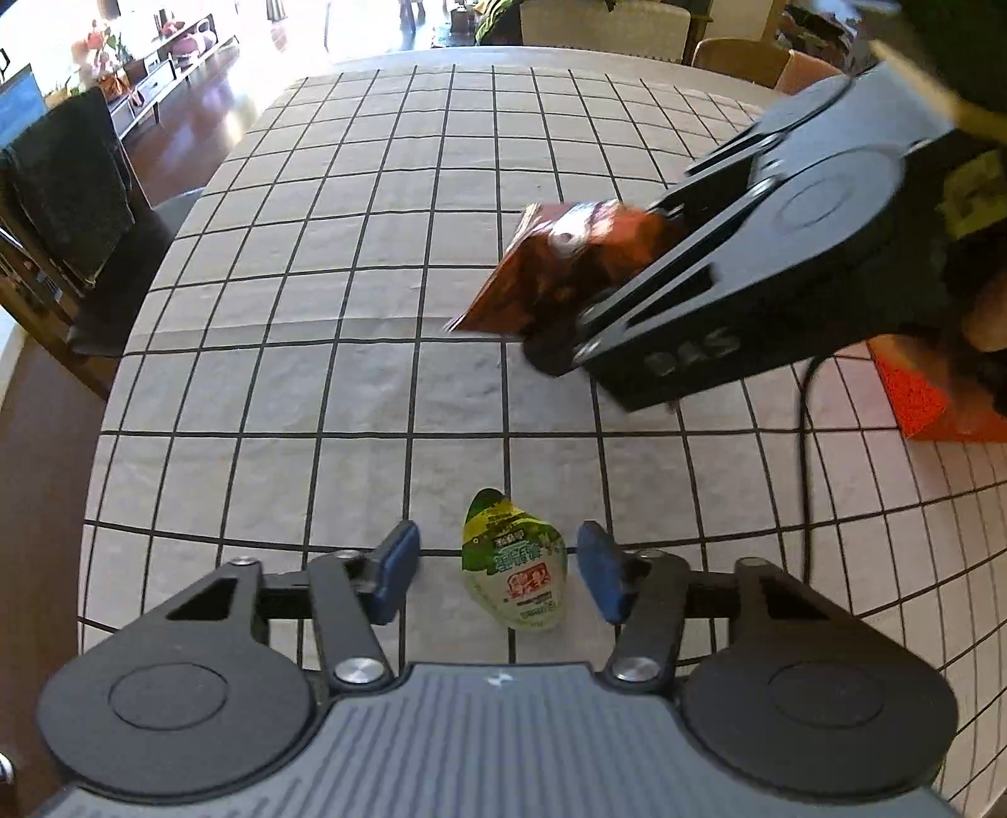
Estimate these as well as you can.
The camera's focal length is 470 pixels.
What does the green cup at (513, 567) measure across (millimetres)? No need to be exact.

For the green cup at (513, 567), the width is 33mm.

I want to know how far the cloth at (353, 378) is from the packet at (567, 271). I need it in millimetres. No need to be exact.

The 3D distance between the cloth at (353, 378) and the packet at (567, 271) comes to 106mm.

closest to cam between the packet at (567, 271) and the cloth at (353, 378)?

From the camera's viewpoint, the closer of the packet at (567, 271) and the cloth at (353, 378) is the packet.

Estimate how far from the lens the green cup at (513, 567) is. I need it in millimetres. No need to be exact.

Relative to the camera, the green cup at (513, 567) sits at a depth of 137mm.

How far from the camera would you say the table at (391, 208) is (millimetres)? No need to be exact.

Relative to the camera, the table at (391, 208) sits at a depth of 255mm.

